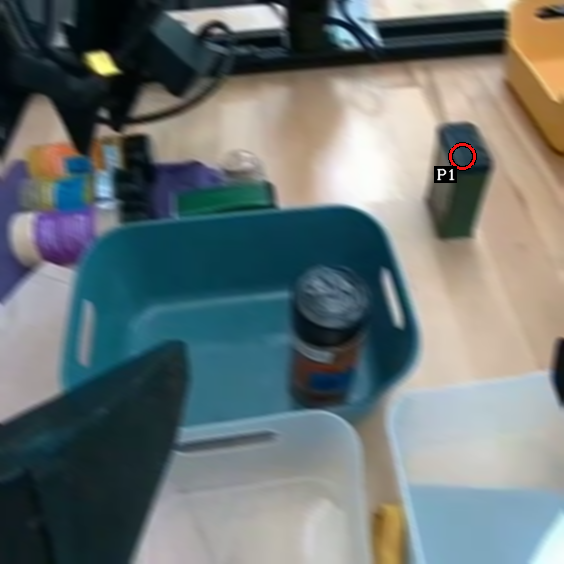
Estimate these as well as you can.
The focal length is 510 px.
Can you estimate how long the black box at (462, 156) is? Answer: 3.8 inches
